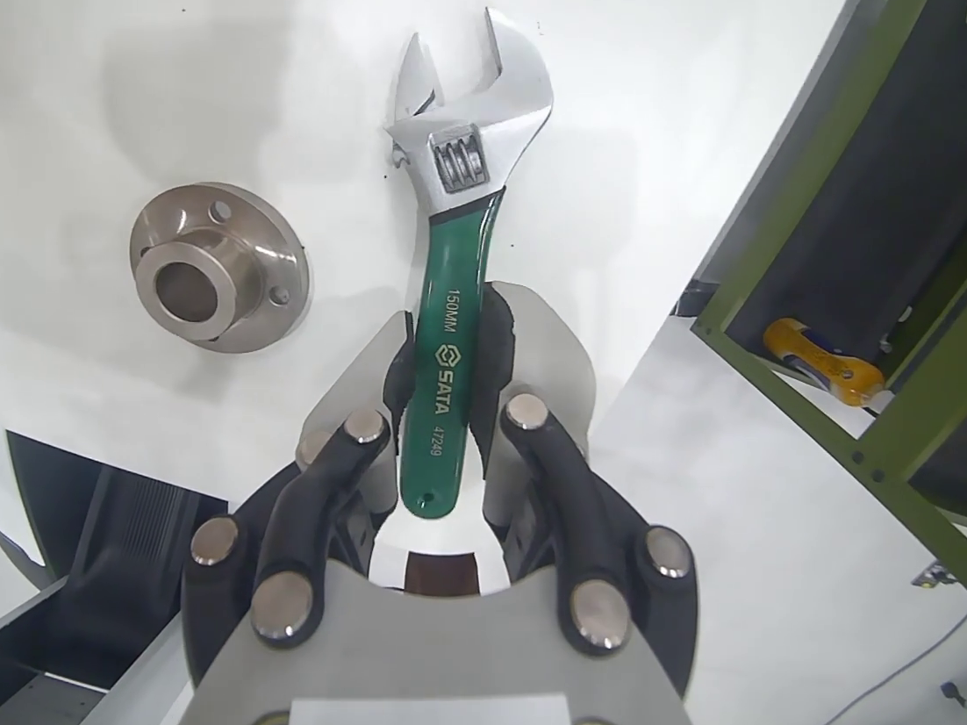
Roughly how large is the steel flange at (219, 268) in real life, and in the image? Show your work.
Physical size ≈ 5.5 cm
Opposite edges: (213, 184), (226, 352)
Size in the image = sqrt((226 - 213)^2 + (352 - 184)^2) = 169 px
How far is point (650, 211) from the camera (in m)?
0.127
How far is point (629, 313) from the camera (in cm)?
14.1
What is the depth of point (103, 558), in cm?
61.1
